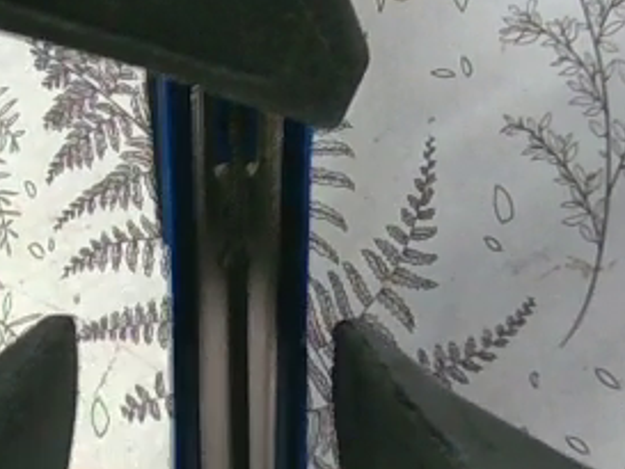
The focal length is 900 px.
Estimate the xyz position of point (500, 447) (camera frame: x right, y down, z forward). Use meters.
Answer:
(0.019, 0.021, 0.093)

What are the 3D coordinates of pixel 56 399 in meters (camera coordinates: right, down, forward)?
(-0.036, 0.023, 0.123)

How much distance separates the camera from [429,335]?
0.208 metres

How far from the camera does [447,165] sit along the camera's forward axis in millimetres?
213

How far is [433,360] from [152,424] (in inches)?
2.72

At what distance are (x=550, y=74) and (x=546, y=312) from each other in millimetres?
54

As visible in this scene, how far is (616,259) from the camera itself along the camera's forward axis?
0.203 metres

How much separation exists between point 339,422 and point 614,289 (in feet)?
0.292

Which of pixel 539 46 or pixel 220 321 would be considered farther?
pixel 539 46

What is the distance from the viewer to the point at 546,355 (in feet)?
0.665

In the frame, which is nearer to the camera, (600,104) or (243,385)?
(243,385)

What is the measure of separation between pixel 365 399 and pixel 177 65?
49mm

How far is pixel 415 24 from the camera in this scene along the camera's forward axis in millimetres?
219

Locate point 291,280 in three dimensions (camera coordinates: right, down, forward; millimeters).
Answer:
(-3, 7, 135)

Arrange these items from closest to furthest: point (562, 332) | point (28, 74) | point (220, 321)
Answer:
point (220, 321)
point (562, 332)
point (28, 74)

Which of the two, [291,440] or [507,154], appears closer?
[291,440]

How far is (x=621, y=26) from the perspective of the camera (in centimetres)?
21.0

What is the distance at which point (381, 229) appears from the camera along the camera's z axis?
213 mm

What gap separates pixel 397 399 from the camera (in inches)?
4.17

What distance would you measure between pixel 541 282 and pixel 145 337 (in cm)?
9.4

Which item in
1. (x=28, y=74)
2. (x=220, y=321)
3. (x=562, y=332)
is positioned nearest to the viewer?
(x=220, y=321)

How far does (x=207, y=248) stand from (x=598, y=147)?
0.113 m

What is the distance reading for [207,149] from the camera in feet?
0.416
